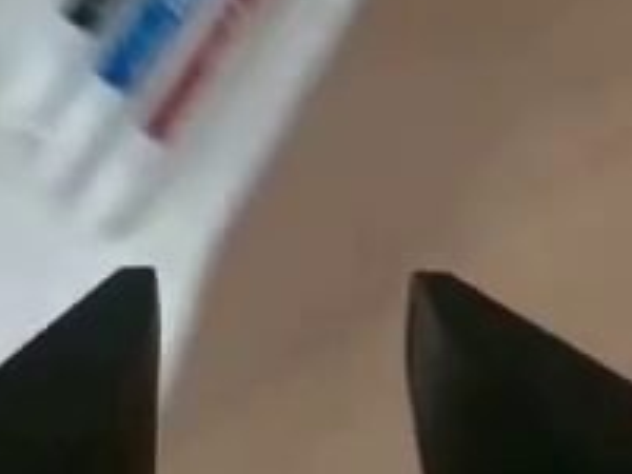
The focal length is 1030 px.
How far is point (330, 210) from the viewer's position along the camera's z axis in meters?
0.26

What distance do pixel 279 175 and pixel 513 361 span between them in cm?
16.8

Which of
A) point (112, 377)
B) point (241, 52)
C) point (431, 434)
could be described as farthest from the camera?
point (241, 52)

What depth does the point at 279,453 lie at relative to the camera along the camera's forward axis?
11.18 inches

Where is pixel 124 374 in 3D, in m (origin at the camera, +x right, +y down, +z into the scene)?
(-0.015, 0.011, 0.080)

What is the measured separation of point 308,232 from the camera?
0.26 m

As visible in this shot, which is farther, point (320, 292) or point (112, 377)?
point (320, 292)

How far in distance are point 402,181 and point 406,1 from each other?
4.4cm

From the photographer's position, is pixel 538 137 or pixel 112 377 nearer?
pixel 112 377

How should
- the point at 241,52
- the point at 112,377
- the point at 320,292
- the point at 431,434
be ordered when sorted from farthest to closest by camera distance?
the point at 320,292 > the point at 241,52 > the point at 431,434 > the point at 112,377

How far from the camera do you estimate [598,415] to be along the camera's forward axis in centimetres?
7.8

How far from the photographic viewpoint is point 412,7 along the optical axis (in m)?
0.23

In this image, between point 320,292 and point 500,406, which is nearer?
point 500,406

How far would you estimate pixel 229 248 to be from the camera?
258mm

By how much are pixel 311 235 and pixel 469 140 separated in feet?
0.15

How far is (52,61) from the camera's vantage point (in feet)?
0.76

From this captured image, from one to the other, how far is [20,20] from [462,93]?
0.10 metres

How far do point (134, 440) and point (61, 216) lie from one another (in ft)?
0.56

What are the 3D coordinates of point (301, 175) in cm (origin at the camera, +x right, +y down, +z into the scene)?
(-0.4, -1.5, 25.1)

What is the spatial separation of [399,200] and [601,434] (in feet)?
0.60

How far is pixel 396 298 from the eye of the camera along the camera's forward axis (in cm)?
26.6

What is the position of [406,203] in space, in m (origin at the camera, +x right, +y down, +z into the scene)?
(0.021, -0.009, 0.255)

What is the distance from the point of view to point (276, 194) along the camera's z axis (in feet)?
0.83
